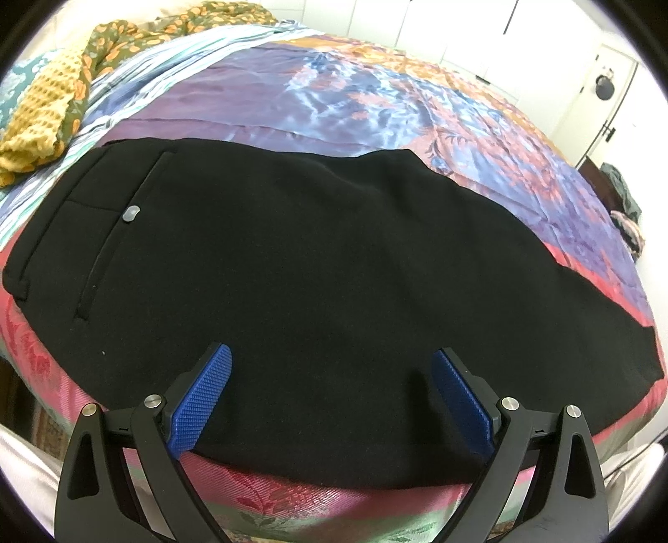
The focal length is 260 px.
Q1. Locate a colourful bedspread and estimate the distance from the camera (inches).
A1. column 334, row 95, 13.0 inches

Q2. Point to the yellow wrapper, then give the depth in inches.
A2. I can't spot any yellow wrapper.

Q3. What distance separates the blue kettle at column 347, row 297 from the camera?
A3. No blue kettle in view, so I can't say.

